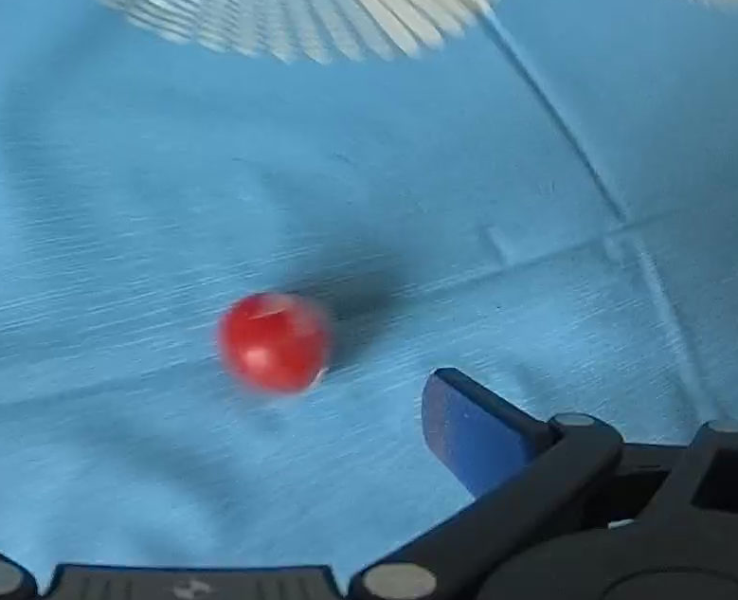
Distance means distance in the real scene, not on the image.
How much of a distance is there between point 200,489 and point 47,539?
0.047 meters

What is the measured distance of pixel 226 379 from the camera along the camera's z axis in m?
0.214

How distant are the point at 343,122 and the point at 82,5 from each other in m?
0.125

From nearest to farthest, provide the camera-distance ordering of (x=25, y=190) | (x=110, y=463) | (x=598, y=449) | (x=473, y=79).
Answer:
(x=598, y=449) → (x=110, y=463) → (x=25, y=190) → (x=473, y=79)

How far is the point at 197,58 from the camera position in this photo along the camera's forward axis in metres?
0.270

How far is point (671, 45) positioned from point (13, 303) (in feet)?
1.158

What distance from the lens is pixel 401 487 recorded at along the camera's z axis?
0.696ft

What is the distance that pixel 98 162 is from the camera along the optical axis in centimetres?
23.7

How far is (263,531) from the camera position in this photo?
0.643 ft

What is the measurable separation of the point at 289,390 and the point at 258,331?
0.019 m

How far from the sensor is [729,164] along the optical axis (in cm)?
32.1

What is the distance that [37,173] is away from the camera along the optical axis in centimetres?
22.9

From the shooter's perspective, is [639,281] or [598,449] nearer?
[598,449]

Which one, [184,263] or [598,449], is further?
[184,263]

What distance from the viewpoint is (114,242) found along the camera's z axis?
0.739 ft

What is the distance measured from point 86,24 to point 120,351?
14.9 centimetres

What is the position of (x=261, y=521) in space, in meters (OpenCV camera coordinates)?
(-0.029, 0.065, 0.197)

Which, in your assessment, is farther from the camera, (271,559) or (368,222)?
(368,222)

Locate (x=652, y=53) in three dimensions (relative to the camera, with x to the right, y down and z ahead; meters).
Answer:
(0.160, -0.124, 0.345)

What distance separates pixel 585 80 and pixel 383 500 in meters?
0.220

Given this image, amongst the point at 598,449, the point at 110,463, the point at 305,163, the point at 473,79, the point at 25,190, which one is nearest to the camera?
the point at 598,449

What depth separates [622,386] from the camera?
9.77 inches

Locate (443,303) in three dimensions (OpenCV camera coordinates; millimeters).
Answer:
(26, 2, 246)
